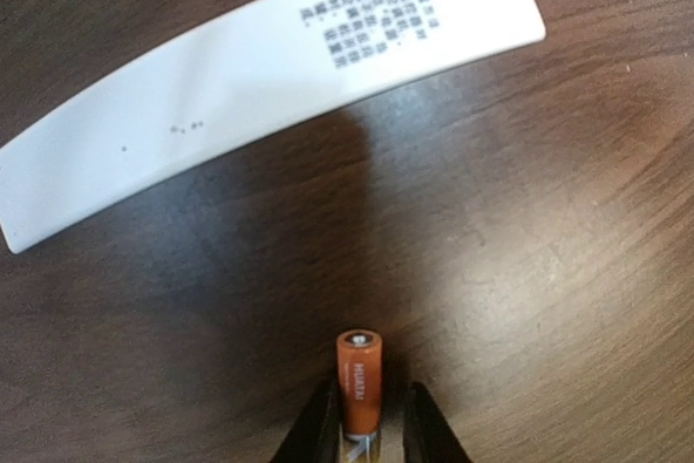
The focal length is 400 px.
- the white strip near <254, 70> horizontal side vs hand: left
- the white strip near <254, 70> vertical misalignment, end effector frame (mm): up by 78
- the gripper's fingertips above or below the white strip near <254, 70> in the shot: below
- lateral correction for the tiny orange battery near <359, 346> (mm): left by 3
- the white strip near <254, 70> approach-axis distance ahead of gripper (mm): 17
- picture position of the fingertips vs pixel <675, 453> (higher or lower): higher
